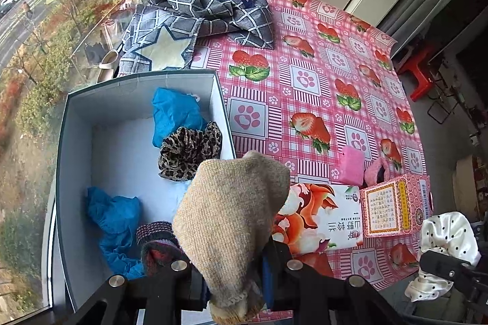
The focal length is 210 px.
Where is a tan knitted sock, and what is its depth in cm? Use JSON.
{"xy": [228, 208], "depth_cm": 8.0}
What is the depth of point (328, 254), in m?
0.304
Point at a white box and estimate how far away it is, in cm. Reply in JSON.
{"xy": [106, 150], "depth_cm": 27.4}
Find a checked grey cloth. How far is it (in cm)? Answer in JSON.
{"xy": [178, 8], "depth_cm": 32.4}
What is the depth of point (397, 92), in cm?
48.1
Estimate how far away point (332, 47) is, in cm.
46.4
